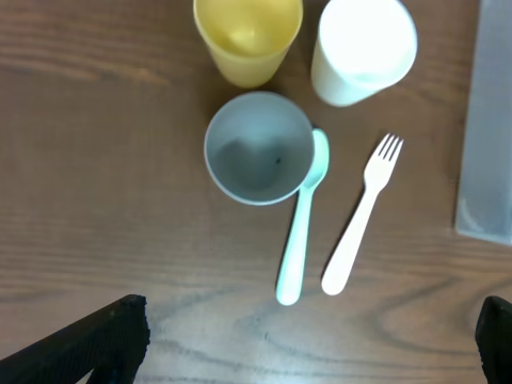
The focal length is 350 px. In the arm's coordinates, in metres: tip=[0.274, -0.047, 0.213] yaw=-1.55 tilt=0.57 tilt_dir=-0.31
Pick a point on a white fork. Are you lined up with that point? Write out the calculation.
White fork: pixel (386, 153)
Spot straight below the gripper: (255, 250)
Gap right in the image ~ 0.125 m
Gap up in the image ~ 0.094 m
Image right, in the arm's axes = (cos(yaw), sin(yaw)) = (cos(-1.55), sin(-1.55)) = (0.021, -1.000)
Image up, in the arm's axes = (-sin(yaw), cos(yaw)) = (1.000, 0.021)
Move = gap right * image right + gap up * image up = 0.125 * (0.021, -1.000) + 0.094 * (1.000, 0.021) = (0.097, -0.123) m
Goal = tip + move = (0.274, -0.047) + (0.097, -0.123) = (0.371, -0.170) m
Length of the move = sqrt(0.097**2 + (-0.123)**2) = 0.157 m
Lined up (within 0.02 m)? 0.157 >= 0.02, so no
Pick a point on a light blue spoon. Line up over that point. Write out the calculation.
Light blue spoon: pixel (289, 282)
Spot straight below the gripper: (255, 250)
Gap right in the image ~ 0.030 m
Gap up in the image ~ -0.029 m
Image right, in the arm's axes = (cos(yaw), sin(yaw)) = (cos(-1.55), sin(-1.55)) = (0.021, -1.000)
Image up, in the arm's axes = (-sin(yaw), cos(yaw)) = (1.000, 0.021)
Move = gap right * image right + gap up * image up = 0.030 * (0.021, -1.000) + (-0.029) * (1.000, 0.021) = (-0.028, -0.031) m
Goal = tip + move = (0.274, -0.047) + (-0.028, -0.031) = (0.246, -0.078) m
Length of the move = sqrt((-0.028)**2 + (-0.031)**2) = 0.042 m
Already lined up (within 0.02 m)? 0.042 >= 0.02, so no
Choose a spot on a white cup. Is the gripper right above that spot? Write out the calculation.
White cup: pixel (367, 38)
Spot straight below the gripper: (255, 250)
Gap right in the image ~ 0.074 m
Gap up in the image ~ 0.162 m
Image right, in the arm's axes = (cos(yaw), sin(yaw)) = (cos(-1.55), sin(-1.55)) = (0.021, -1.000)
Image up, in the arm's axes = (-sin(yaw), cos(yaw)) = (1.000, 0.021)
Move = gap right * image right + gap up * image up = 0.074 * (0.021, -1.000) + 0.162 * (1.000, 0.021) = (0.164, -0.071) m
Goal = tip + move = (0.274, -0.047) + (0.164, -0.071) = (0.438, -0.118) m
Length of the move = sqrt(0.164**2 + (-0.071)**2) = 0.179 m
Lined up (within 0.02 m)? 0.179 >= 0.02, so no
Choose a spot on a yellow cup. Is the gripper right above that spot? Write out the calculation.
Yellow cup: pixel (249, 28)
Spot straight below the gripper: (255, 250)
Gap right in the image ~ -0.011 m
Gap up in the image ~ 0.204 m
Image right, in the arm's axes = (cos(yaw), sin(yaw)) = (cos(-1.55), sin(-1.55)) = (0.021, -1.000)
Image up, in the arm's axes = (-sin(yaw), cos(yaw)) = (1.000, 0.021)
Move = gap right * image right + gap up * image up = -0.011 * (0.021, -1.000) + 0.204 * (1.000, 0.021) = (0.204, 0.015) m
Goal = tip + move = (0.274, -0.047) + (0.204, 0.015) = (0.478, -0.032) m
Length of the move = sqrt(0.204**2 + 0.015**2) = 0.205 m
Lined up (within 0.02 m)? 0.205 >= 0.02, so no
